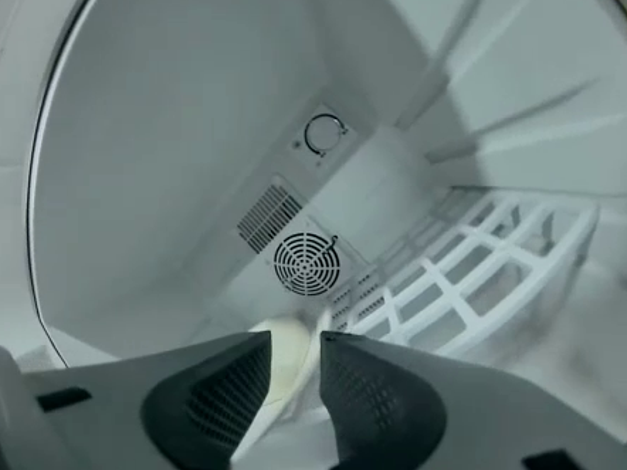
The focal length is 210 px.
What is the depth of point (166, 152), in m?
0.130
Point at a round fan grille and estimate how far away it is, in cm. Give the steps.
Pixel: (308, 266)
Edge pixels: (274, 264), (339, 264)
Span in the image = 339 - 274 = 65 px
True span: about 7.8 cm
Distance = focal length * true span / span in the image = 210 * 7.8 / 65 = 25.2 cm
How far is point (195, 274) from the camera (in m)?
0.306
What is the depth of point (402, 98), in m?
0.127
